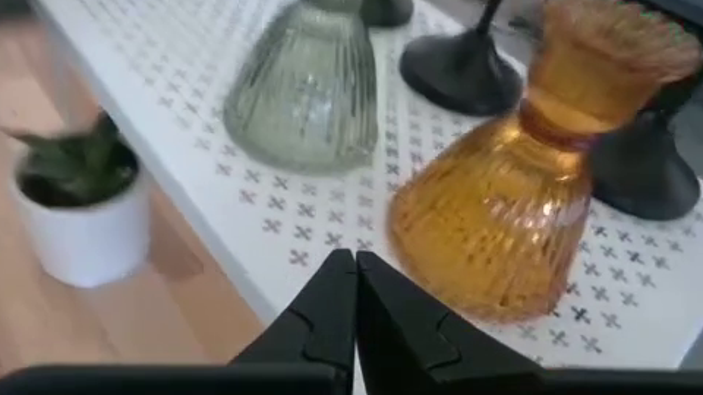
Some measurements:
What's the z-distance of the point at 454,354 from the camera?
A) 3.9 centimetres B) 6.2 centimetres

B

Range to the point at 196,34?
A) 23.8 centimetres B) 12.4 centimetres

A

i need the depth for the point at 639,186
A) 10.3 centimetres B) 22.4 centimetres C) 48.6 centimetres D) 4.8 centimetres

B

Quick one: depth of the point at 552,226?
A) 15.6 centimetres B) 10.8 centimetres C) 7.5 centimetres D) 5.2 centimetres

A

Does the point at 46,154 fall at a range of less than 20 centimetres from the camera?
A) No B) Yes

A

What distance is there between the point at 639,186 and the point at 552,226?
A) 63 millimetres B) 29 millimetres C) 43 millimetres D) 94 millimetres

D

